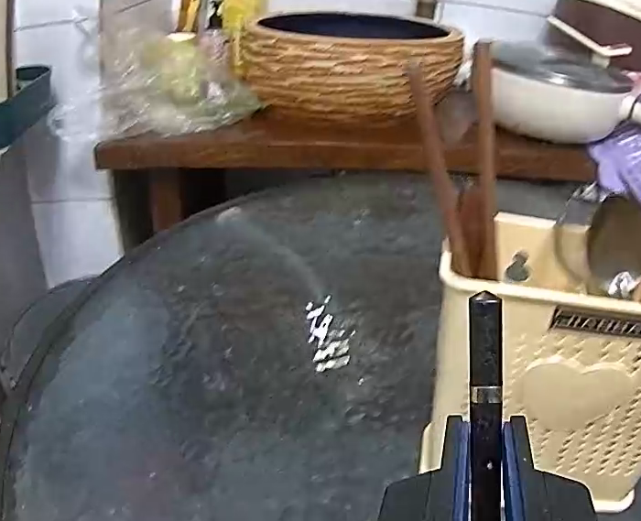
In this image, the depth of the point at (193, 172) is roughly 0.903 m.
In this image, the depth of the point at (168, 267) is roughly 0.524 m.
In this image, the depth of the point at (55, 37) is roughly 0.767 m.
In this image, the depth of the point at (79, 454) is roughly 0.335 m.
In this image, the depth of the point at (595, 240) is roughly 0.258 m.
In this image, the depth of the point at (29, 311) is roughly 0.885 m.
